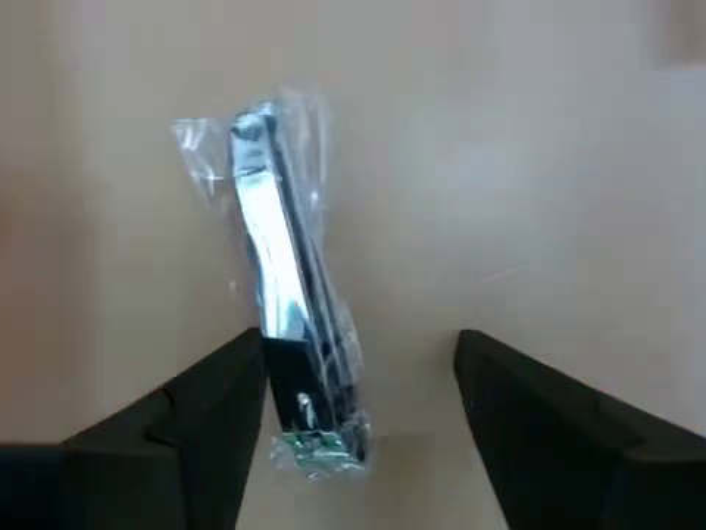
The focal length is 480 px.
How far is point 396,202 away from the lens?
10.4 cm

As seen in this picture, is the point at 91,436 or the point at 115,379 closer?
the point at 91,436

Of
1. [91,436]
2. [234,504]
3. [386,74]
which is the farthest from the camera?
[386,74]

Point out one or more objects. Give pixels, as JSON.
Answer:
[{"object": "clear-wrapped silver stick", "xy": [287, 331]}]

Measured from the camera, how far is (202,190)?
99 mm

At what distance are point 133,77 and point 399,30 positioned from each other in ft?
0.188

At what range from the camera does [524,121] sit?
0.106m

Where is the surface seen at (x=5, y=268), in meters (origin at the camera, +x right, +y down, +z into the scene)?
(-0.074, 0.001, 0.095)

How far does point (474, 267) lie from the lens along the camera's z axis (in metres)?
0.106

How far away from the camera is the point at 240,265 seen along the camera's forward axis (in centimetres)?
10.1

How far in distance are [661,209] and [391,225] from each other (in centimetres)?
6.0

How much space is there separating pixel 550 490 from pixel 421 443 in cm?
3.7

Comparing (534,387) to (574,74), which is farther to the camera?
(574,74)

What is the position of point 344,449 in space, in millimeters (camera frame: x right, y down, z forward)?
(-2, 39, 100)

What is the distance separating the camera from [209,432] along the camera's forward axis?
6.7 cm

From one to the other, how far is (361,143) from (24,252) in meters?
0.075

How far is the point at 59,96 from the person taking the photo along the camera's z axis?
9.5cm

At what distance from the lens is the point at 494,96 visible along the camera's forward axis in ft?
0.345
